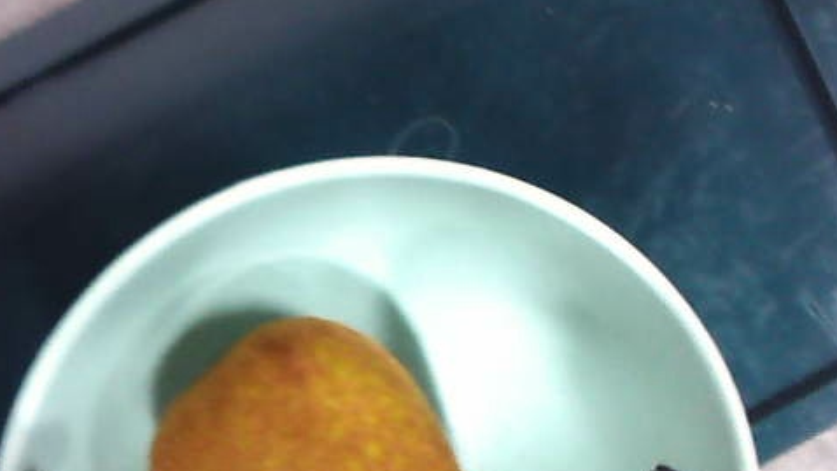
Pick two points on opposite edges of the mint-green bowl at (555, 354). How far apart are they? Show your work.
Real size ≈ 12.5 cm
Opposite edges: (2, 438), (752, 438)
Size in pixels = 752 − 2 = 750 px
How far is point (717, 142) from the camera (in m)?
0.185
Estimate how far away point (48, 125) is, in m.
0.181
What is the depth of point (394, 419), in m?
0.148
